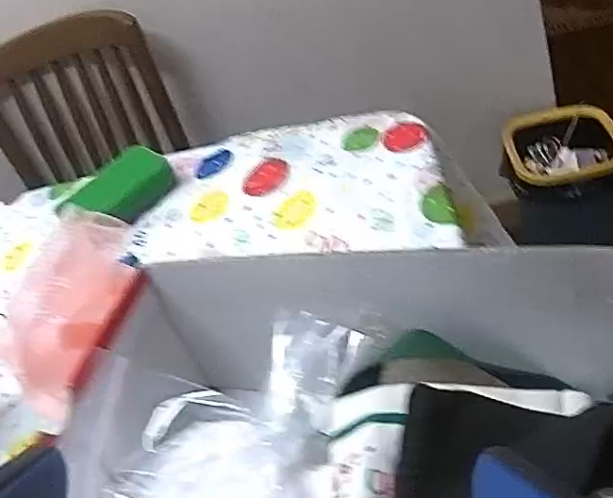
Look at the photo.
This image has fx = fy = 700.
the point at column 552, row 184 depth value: 1.22 m.
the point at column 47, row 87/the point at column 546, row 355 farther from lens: The point at column 47, row 87.
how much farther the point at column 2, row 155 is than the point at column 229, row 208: 0.88 m.
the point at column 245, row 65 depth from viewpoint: 1.34 m.
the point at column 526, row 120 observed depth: 1.34 m.
